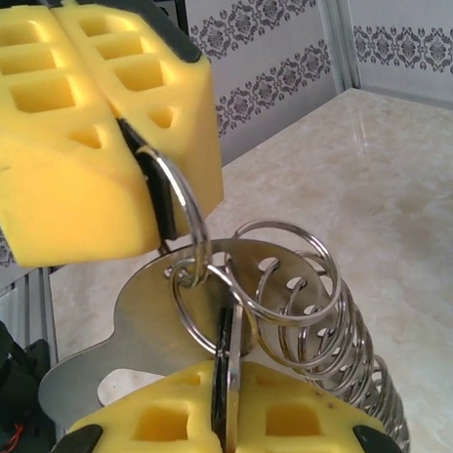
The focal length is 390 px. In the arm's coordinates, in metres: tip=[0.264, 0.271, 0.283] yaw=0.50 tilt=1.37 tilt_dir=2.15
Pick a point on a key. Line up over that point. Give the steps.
Key: pixel (156, 189)
Spot straight below the gripper: (230, 383)
Gap right in the picture ≈ 0.008 m (measured parallel to the ground, though from here the point appears left of the landing spot)
Gap up in the picture ≈ 0.004 m
Picture right, in the arm's axes = (cos(yaw), sin(yaw)) = (cos(0.50), sin(0.50)) = (0.878, 0.479)
Picture up, in the arm's axes = (-sin(yaw), cos(yaw)) = (-0.479, 0.878)
Move = gap right × picture right + gap up × picture up = 0.008 × (0.878, 0.479) + 0.004 × (-0.479, 0.878) = (0.005, 0.007) m
Goal = tip + move = (0.264, 0.271) + (0.005, 0.007) = (0.269, 0.278) m
Length of the move = √(0.005² + 0.007²) = 0.009 m
Lined up before moving (within 0.02 m)? 0.009 < 0.02, so yes
